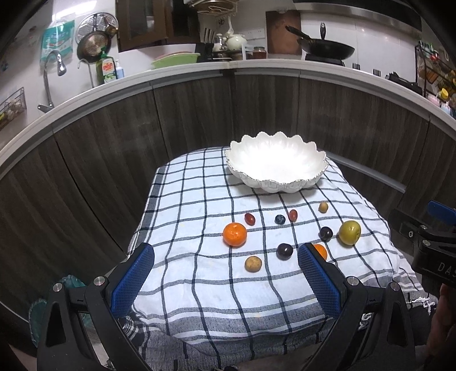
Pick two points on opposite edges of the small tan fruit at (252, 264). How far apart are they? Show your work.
Physical span ≈ 2.8 cm
Endpoints: (244, 264), (262, 264)
Span in the image = 262 − 244 = 18 px
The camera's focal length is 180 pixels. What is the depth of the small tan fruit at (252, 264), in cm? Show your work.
Distance = focal length × physical span ÷ span in the image = 180 × 2.8 ÷ 18 = 28.0 cm
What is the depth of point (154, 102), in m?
0.563
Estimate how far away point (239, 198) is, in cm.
42.1
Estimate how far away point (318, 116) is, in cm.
61.0
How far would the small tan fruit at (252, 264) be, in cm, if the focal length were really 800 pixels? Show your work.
Distance = focal length × physical span ÷ span in the image = 800 × 2.8 ÷ 18 = 124.4 cm
